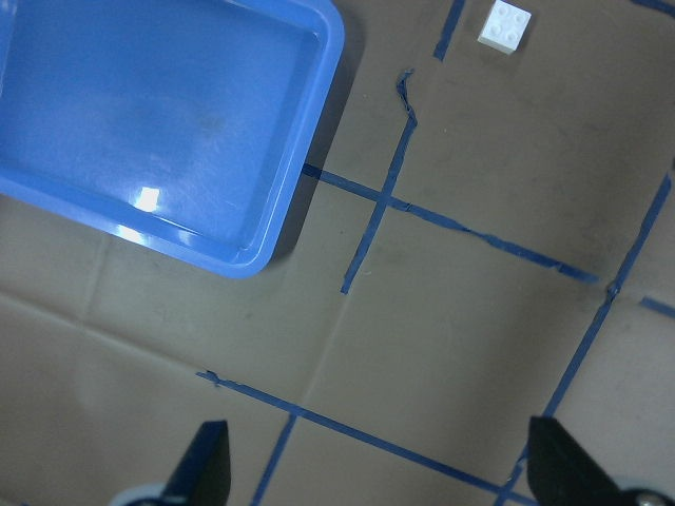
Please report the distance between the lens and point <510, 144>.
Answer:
Along the camera's viewing axis, point <510, 144> is 44.7 cm out.
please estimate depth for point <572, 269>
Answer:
Point <572, 269> lies at roughly 46.4 cm from the camera.
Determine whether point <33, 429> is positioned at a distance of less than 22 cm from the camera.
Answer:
No
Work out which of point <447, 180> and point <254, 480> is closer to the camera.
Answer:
Of point <447, 180> and point <254, 480>, the camera is closer to point <447, 180>.
